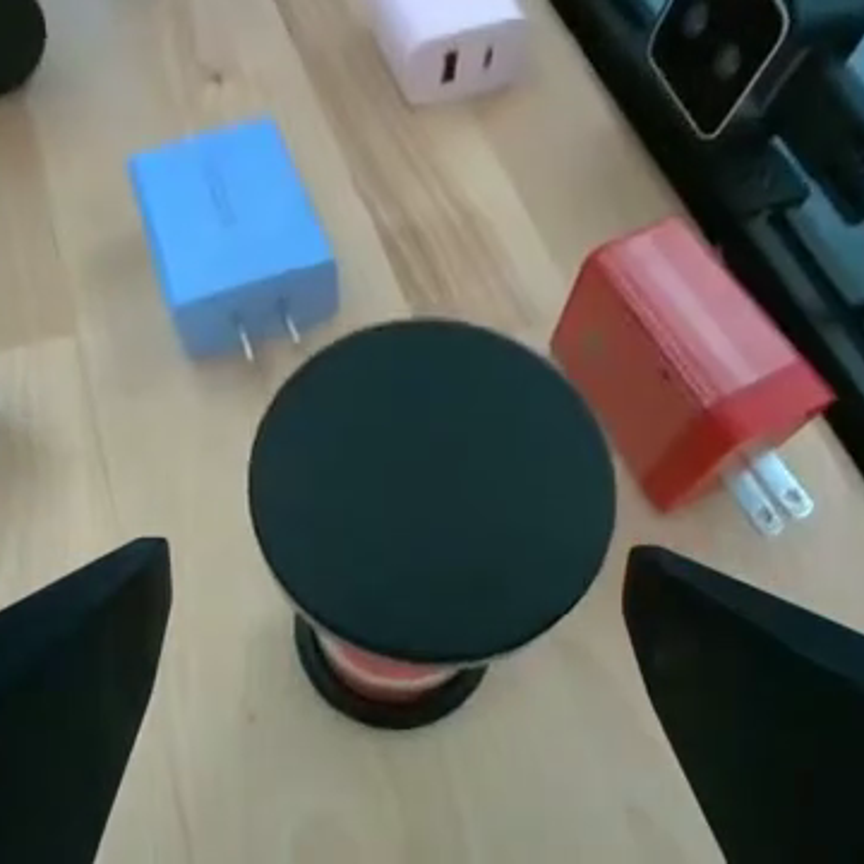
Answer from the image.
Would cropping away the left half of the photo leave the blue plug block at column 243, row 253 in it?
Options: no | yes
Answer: no
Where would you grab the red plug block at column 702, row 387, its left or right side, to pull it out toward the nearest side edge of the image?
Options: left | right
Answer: right
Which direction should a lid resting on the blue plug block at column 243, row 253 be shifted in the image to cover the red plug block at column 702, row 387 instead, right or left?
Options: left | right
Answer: right
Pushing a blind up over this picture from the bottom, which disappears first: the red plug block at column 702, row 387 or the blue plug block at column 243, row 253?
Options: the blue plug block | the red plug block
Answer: the red plug block
